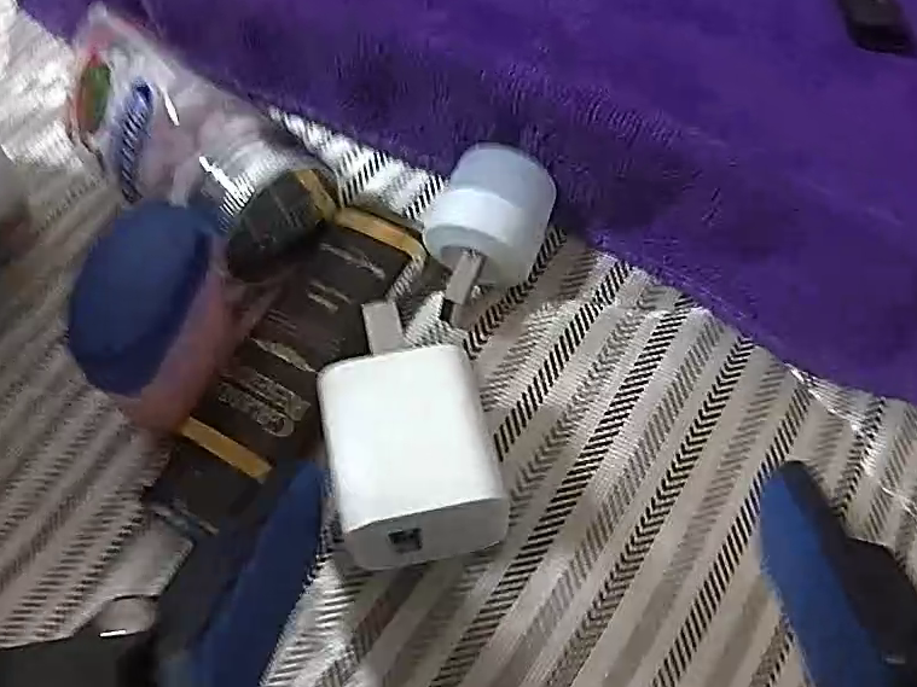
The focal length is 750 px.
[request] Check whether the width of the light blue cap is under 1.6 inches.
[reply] Yes
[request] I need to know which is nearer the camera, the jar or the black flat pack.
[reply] The jar
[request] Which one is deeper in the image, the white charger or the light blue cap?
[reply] The light blue cap
